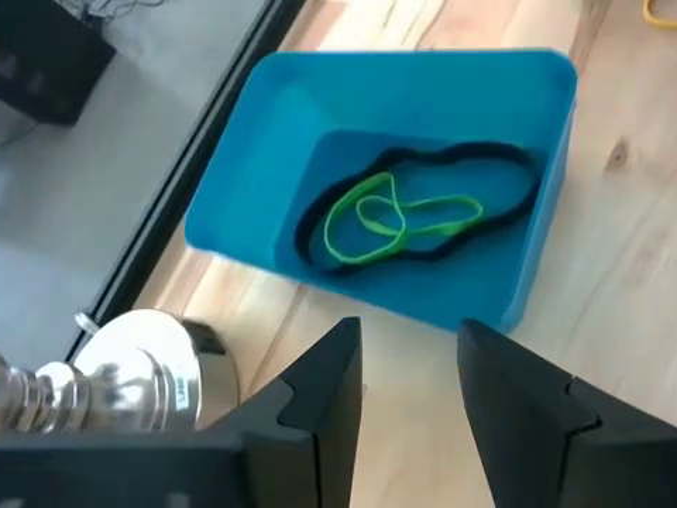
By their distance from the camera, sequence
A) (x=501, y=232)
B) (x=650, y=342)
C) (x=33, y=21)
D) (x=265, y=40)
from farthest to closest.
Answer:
(x=33, y=21), (x=265, y=40), (x=501, y=232), (x=650, y=342)

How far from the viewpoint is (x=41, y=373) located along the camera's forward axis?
0.819ft

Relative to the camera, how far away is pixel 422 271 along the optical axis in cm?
25.2

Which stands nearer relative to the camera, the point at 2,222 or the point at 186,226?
the point at 186,226

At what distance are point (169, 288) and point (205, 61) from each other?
1819mm

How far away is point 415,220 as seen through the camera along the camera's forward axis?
262mm

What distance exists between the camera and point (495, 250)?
0.771 ft

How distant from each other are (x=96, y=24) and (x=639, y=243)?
281.0 centimetres

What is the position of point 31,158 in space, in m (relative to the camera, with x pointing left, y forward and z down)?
(1.512, 2.352, -0.471)

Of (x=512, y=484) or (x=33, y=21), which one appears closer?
(x=512, y=484)

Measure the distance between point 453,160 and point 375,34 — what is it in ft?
0.436

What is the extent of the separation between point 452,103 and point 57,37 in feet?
7.974

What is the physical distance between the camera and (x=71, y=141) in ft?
7.285

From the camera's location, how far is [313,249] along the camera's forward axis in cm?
29.0

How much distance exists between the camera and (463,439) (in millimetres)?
215

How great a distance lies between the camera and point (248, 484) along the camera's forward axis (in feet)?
0.119

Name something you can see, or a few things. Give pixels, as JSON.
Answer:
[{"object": "bin", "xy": [533, 184]}]

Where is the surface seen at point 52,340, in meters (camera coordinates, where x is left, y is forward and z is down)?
(1.092, 1.815, 0.333)
